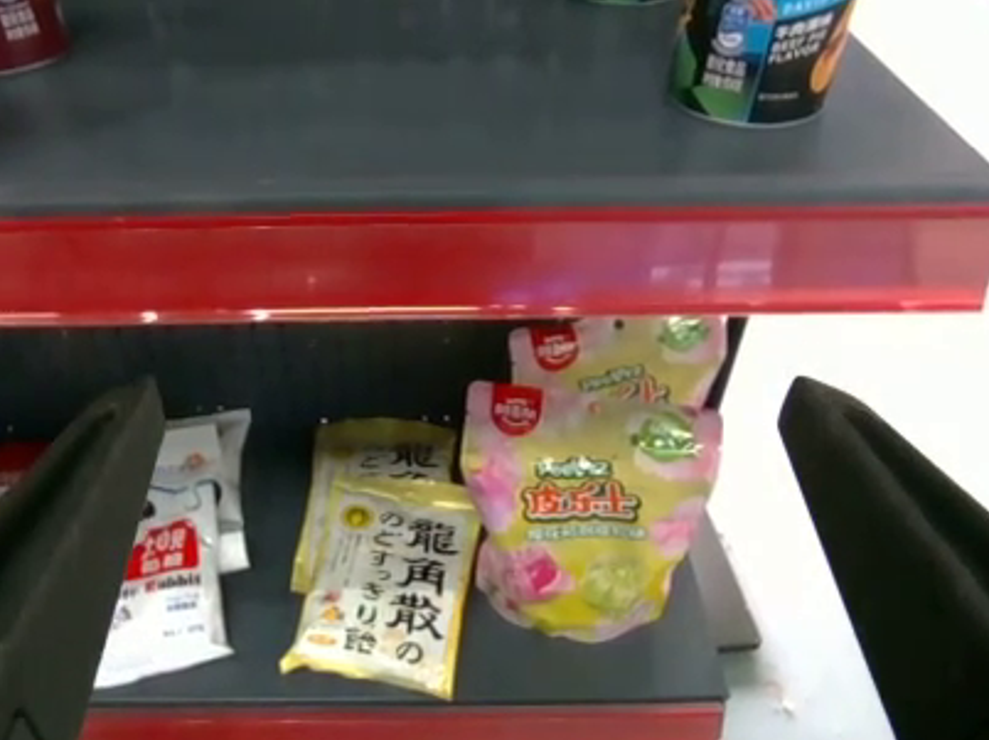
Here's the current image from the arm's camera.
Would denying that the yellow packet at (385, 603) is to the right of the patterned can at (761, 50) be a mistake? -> no
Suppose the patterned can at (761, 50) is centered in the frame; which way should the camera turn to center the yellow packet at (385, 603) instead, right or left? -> left
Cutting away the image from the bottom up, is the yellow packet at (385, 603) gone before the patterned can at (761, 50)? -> yes
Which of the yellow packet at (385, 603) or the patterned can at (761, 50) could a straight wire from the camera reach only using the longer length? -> the yellow packet
